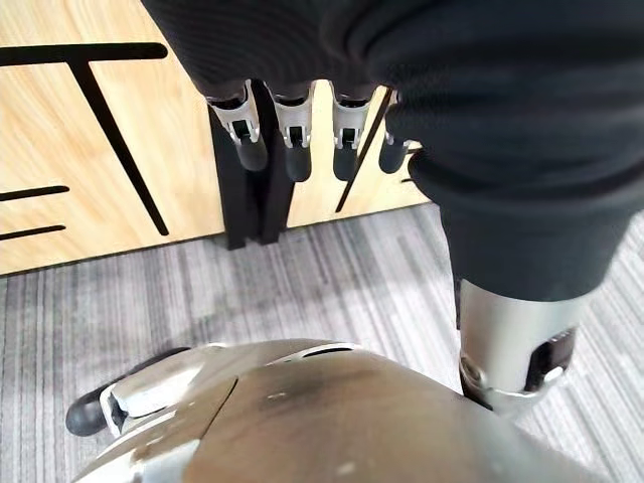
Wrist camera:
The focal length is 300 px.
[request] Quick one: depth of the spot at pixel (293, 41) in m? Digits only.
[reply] 0.073
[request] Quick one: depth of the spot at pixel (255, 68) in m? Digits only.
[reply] 0.083
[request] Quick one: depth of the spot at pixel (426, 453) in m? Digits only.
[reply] 0.091
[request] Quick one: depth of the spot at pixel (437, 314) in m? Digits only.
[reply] 0.799
